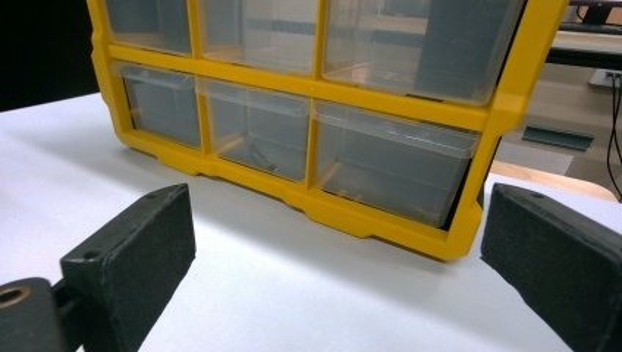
What distance is the surface at 147,72 from the camera at?
Around 31.5 centimeters

Less than 20 centimeters from the camera: is that where the surface at 317,167 is? (yes/no)
No

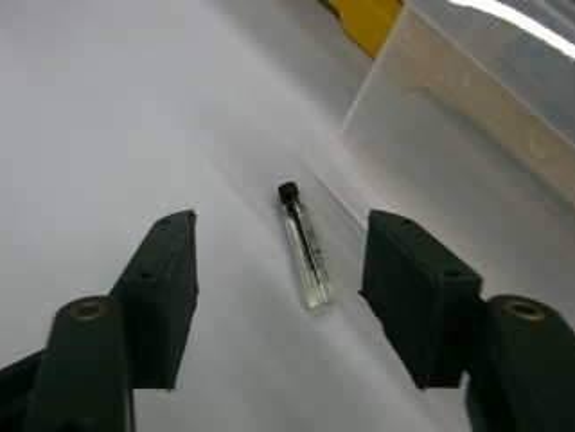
What distance is the surface at 511,305 from the camera at?
Around 7.2 centimeters

Less than 30 centimeters from the camera: is that where the vial near 306,247 is? (yes/no)
Yes

